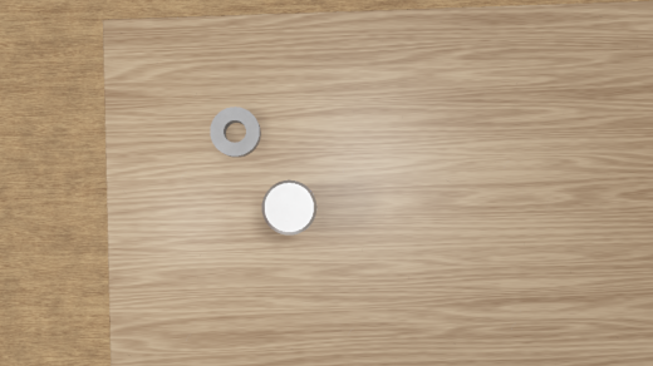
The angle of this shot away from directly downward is 4°.
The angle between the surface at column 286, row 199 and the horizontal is 0°.
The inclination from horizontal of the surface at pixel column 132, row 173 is 0°.
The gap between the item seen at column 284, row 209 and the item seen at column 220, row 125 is 7 cm.
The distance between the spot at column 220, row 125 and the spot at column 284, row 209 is 19 cm.
